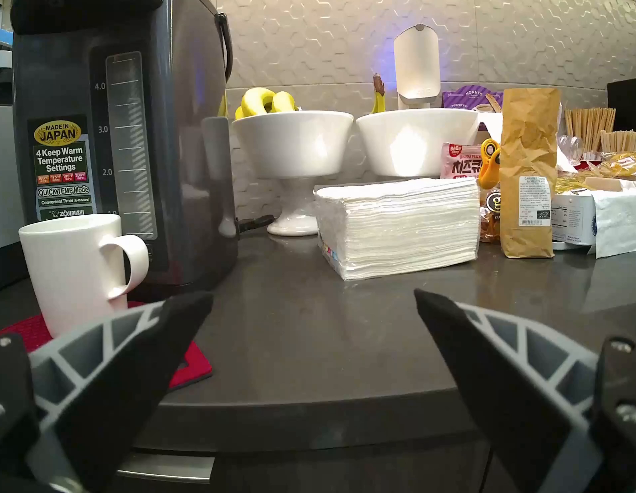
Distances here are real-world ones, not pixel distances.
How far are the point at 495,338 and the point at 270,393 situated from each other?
0.15m

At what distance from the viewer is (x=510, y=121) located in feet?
1.21

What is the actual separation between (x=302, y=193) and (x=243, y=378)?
1.291 ft

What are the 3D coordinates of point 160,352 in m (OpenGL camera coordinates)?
(-0.043, -0.030, -0.088)

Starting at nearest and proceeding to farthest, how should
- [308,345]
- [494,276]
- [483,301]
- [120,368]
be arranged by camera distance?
1. [120,368]
2. [308,345]
3. [483,301]
4. [494,276]

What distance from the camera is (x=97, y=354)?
0.250ft

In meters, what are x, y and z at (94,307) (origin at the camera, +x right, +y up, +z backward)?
(-0.173, -0.050, -0.238)

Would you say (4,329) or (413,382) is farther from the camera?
(4,329)

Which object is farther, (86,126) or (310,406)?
(86,126)

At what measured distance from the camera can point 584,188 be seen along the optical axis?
1.341 ft

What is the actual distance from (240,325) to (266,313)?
29mm

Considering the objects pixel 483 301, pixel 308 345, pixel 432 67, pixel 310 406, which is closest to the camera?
pixel 310 406

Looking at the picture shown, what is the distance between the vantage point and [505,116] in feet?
1.23

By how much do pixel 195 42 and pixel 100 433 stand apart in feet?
1.13

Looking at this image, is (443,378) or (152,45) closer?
(443,378)

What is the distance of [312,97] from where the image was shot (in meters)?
0.69

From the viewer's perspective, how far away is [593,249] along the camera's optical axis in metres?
0.38

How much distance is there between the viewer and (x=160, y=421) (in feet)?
0.61

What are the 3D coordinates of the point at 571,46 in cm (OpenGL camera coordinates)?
(65.7, 50.1, -68.0)

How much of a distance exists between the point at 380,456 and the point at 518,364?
0.556 ft

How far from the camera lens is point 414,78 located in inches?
24.79

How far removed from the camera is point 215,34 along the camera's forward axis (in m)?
0.35

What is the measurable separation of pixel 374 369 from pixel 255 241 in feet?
1.25
